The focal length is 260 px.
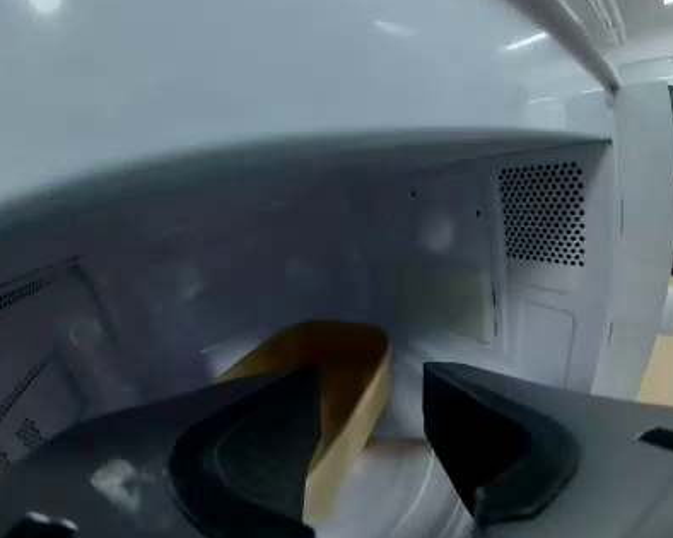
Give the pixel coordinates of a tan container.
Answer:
(339,376)

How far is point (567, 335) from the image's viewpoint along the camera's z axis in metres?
0.111

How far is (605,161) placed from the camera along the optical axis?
0.069 meters

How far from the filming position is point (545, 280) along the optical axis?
0.374 ft

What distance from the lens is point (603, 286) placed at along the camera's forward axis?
0.286 feet

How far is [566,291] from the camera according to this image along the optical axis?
10.5cm

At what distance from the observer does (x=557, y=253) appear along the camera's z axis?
0.104 metres

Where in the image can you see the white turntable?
(392,532)
